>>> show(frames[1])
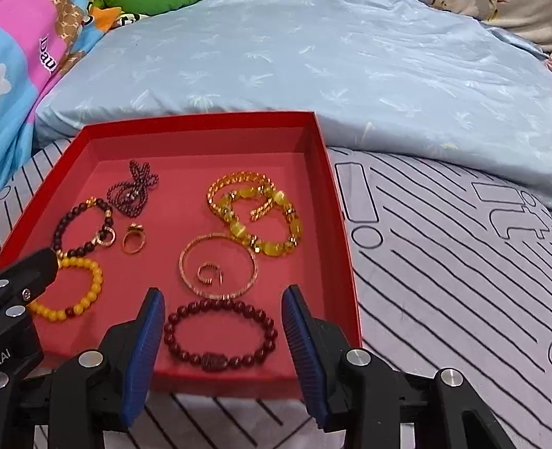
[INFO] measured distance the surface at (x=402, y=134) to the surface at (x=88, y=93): 40.0 centimeters.
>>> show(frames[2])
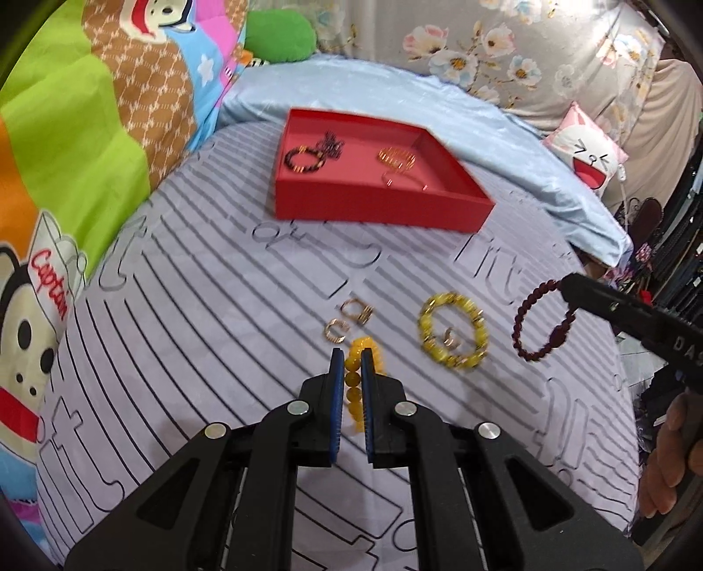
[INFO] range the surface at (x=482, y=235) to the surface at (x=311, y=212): 21.5 centimeters.
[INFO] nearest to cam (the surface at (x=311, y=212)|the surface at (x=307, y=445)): The surface at (x=307, y=445).
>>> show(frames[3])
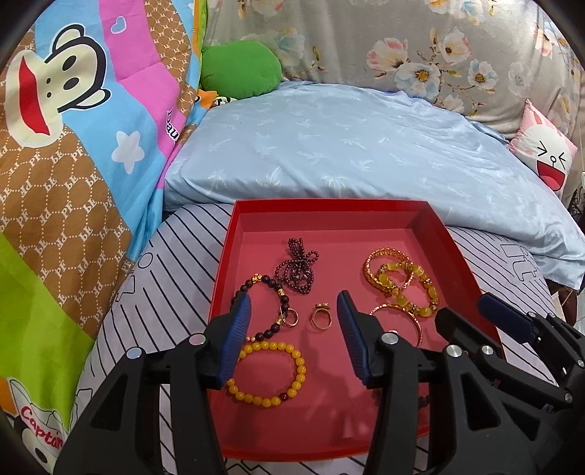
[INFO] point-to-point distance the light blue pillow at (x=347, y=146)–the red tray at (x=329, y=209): 18.7 centimeters.
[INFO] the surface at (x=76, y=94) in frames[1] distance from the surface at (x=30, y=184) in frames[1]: 15.7 centimeters.
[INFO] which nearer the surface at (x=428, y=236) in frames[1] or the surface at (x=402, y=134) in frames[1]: The surface at (x=428, y=236) in frames[1].
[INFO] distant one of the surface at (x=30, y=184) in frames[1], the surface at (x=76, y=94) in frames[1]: The surface at (x=76, y=94) in frames[1].
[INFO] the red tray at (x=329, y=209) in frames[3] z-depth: 25.4 centimeters.
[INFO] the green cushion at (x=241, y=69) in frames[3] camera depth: 63.0 centimeters.
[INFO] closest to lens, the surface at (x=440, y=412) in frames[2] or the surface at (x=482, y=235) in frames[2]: The surface at (x=440, y=412) in frames[2].
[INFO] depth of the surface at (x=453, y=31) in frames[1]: 64.7 centimeters.
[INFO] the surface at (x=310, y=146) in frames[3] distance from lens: 36.7 centimeters.
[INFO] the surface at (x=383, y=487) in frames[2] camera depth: 13.5 centimeters.
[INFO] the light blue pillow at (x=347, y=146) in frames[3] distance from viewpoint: 37.4 centimeters.
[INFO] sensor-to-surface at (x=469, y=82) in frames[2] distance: 89.6 centimeters.
